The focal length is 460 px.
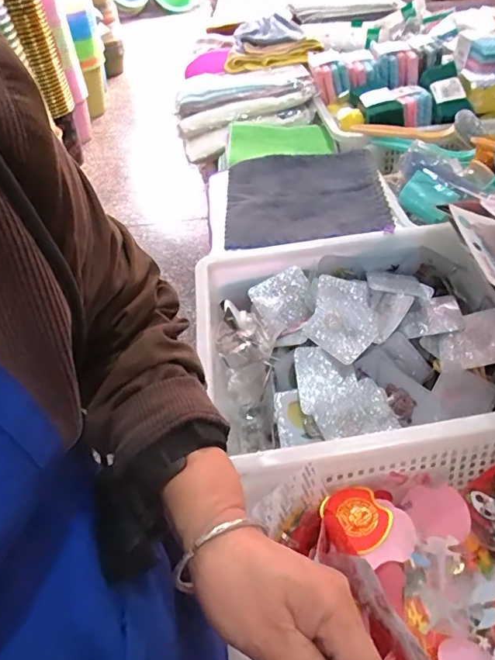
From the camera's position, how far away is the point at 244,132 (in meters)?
0.988

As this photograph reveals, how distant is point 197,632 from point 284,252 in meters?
0.453

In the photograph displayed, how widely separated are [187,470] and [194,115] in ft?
2.981

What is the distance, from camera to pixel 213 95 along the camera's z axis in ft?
3.289

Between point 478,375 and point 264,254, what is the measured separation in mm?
317

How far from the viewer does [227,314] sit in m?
0.623

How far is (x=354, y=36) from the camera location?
4.208 ft

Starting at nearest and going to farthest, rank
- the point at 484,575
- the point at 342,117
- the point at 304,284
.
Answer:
the point at 484,575, the point at 304,284, the point at 342,117

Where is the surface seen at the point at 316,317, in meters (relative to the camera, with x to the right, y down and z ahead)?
(0.090, -0.017, 0.603)

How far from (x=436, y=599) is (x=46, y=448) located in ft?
1.235

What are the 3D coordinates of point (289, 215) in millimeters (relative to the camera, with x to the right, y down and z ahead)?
(69, -186, 738)

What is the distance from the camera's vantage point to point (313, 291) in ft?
2.020

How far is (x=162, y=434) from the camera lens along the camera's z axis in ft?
0.989

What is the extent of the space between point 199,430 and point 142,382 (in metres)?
0.051

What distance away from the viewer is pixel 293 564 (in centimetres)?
25.4

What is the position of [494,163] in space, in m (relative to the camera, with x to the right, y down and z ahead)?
(0.364, -0.246, 0.653)

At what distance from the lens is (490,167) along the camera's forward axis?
0.673 m

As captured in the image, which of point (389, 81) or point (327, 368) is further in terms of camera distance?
point (389, 81)

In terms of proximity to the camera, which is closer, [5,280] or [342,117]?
[5,280]

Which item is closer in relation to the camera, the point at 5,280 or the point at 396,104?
the point at 5,280

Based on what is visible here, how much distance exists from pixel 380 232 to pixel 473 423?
29.9 cm

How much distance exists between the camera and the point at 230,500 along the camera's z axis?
28.4cm

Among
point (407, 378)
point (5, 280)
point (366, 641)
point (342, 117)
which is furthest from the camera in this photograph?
point (342, 117)
